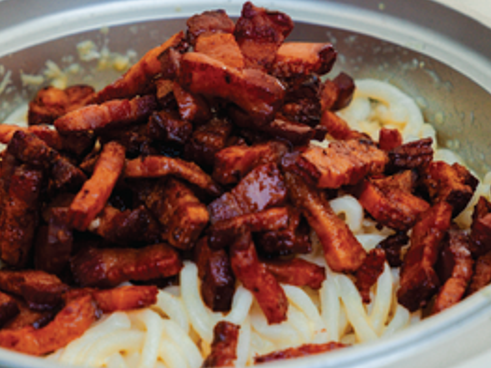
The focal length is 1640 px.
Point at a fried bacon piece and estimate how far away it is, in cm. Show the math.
Position in the image: (124, 264)
Edges: (71, 268), (182, 260)
Apparent span = √((182 - 71)² + (268 - 260)²) = 111 px
Actual span ≈ 3.3 cm
Distance from the camera = focal length × actual span / apparent span = 1640 × 3.3 / 111 = 48.8 cm
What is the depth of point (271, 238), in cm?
49.4
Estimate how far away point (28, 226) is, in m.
0.497
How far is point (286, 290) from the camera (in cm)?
49.8
